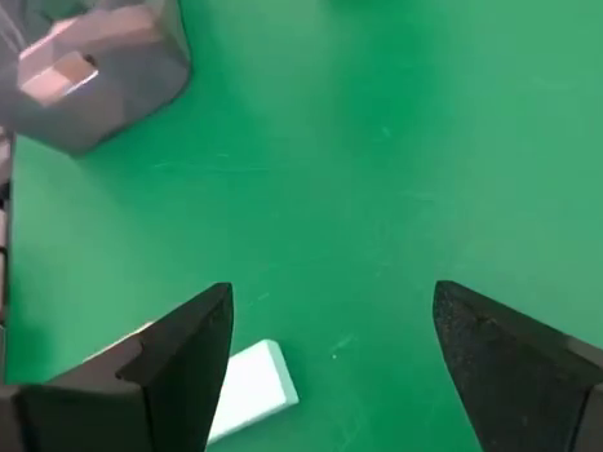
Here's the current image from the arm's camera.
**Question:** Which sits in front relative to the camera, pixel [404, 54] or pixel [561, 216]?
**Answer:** Pixel [561, 216] sits closer.

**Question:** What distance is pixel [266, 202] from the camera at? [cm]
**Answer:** Approximately 23.6 centimetres.

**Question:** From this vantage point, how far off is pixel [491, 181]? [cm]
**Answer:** The camera is 19.1 centimetres from pixel [491, 181].

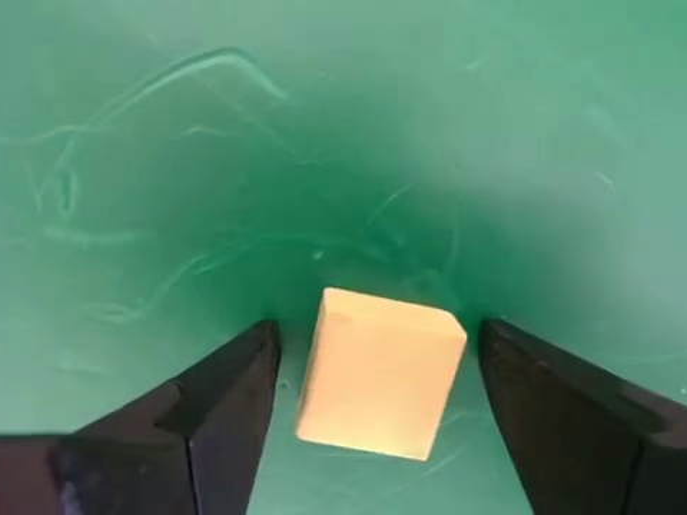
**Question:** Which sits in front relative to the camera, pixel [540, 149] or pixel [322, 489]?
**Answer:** Pixel [540, 149] sits closer.

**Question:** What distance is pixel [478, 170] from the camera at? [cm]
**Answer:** Approximately 9.4 centimetres.

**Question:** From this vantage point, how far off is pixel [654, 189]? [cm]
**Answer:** The camera is 9.8 centimetres from pixel [654, 189].

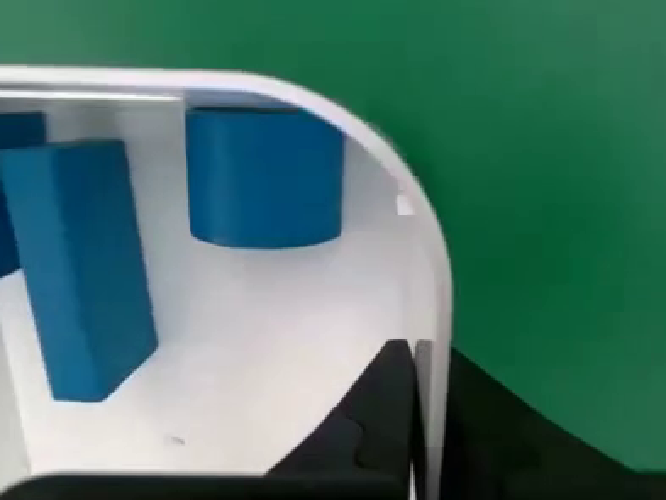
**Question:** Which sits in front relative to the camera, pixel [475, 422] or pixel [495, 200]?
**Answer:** Pixel [475, 422] sits closer.

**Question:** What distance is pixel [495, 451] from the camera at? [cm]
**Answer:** Approximately 6.1 centimetres.

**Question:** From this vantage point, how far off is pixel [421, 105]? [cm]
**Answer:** The camera is 15.8 centimetres from pixel [421, 105].

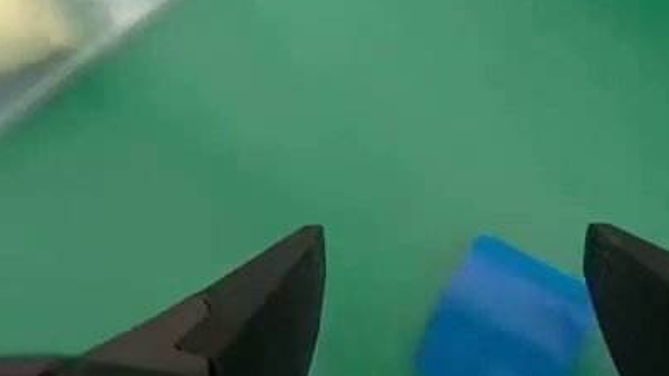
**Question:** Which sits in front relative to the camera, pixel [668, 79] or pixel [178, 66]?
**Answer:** Pixel [668, 79] sits closer.

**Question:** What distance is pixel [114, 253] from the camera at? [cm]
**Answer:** Approximately 16.4 centimetres.

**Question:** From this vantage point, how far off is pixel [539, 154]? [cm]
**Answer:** The camera is 14.7 centimetres from pixel [539, 154].

